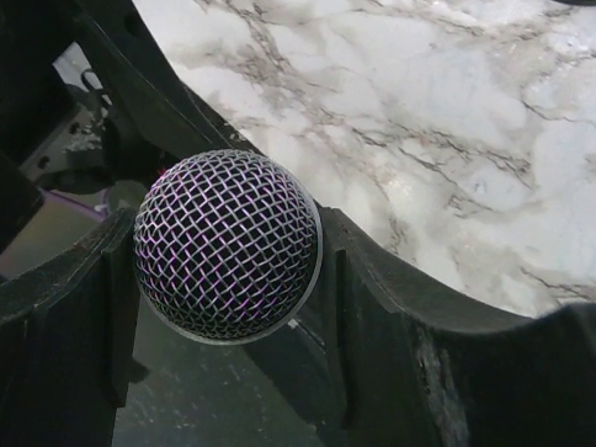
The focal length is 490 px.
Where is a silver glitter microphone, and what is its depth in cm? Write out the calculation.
Pixel: (228, 234)
Opposite edges: (228, 150), (228, 342)
Size in pixels = 342 - 150 = 192 px
Physical size ≈ 4.8 cm
Distance = focal length * physical size / size in pixels = 490 * 4.8 / 192 = 12.2 cm
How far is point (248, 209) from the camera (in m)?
0.114
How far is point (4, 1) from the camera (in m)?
0.150
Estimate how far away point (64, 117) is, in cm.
19.9
